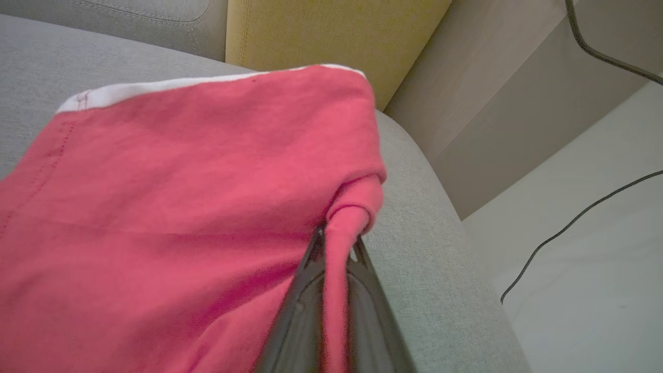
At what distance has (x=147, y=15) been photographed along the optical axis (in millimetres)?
373

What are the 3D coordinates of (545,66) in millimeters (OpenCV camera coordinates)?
(255, -170, 295)

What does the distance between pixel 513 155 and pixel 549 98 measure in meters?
0.100

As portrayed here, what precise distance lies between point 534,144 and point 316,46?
0.359 metres

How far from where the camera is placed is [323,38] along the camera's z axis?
35.7 cm

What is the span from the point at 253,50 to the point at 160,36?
0.479 ft

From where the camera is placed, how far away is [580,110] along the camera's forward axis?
34.2cm

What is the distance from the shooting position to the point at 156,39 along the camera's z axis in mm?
375

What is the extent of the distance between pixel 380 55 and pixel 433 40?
99 mm

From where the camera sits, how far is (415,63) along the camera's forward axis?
1.411 ft

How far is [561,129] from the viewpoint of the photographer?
36.8cm

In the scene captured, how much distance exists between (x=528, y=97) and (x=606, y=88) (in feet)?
0.365

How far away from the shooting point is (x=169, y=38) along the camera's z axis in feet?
1.264

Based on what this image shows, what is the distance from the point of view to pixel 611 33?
0.254m

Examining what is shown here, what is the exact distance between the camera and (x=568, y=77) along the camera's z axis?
0.968ft

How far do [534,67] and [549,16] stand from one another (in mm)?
55

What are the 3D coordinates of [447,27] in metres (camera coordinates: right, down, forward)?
(0.181, -0.282, 0.392)

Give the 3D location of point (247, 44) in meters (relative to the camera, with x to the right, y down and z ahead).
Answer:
(-0.127, -0.247, 0.382)
